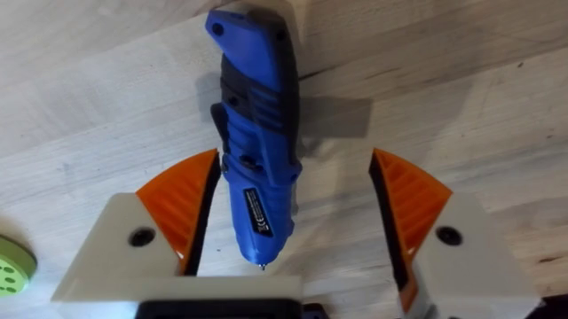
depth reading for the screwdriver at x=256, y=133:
209 mm
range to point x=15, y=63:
217 mm
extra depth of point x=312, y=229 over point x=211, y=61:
99 mm
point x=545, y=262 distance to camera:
348 mm
